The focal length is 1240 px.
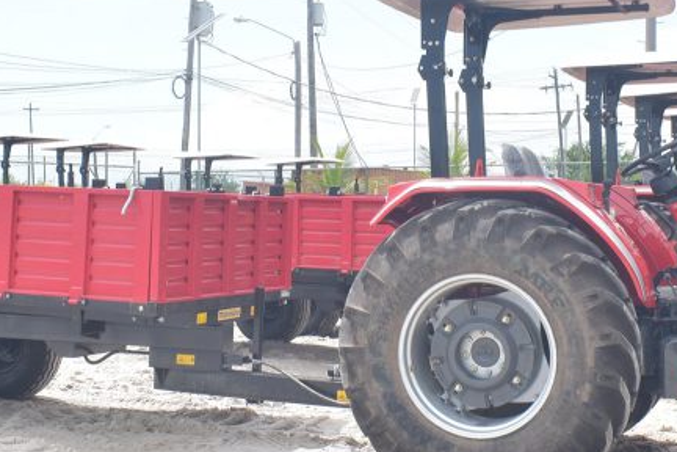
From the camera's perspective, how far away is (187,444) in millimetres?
7376

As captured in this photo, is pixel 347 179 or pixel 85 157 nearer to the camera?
pixel 85 157

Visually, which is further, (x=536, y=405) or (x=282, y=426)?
(x=282, y=426)

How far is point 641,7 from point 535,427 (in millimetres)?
2379

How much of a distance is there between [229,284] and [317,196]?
281 cm

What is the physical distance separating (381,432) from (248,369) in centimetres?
226

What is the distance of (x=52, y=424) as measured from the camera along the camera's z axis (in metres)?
8.01

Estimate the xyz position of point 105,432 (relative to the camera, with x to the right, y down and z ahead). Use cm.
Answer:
(-145, 128, 777)

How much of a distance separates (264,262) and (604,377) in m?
3.46

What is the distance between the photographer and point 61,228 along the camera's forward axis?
748 centimetres

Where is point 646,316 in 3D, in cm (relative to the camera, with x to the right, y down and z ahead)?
(151, 44, 607)

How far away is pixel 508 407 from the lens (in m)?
6.17

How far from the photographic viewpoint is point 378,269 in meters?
6.12

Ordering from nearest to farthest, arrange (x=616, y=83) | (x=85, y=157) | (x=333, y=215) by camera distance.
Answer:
(x=616, y=83)
(x=333, y=215)
(x=85, y=157)

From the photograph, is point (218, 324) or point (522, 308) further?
point (218, 324)

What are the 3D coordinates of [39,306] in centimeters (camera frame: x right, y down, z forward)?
(-182, 49, 756)

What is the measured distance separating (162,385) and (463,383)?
2.27 meters

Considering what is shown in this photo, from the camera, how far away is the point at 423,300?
603 cm

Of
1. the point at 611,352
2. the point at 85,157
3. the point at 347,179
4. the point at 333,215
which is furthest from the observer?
the point at 347,179

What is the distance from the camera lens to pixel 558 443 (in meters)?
5.66

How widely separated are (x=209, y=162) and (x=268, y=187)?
101 cm

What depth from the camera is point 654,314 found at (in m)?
6.06

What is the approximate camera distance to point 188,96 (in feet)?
109
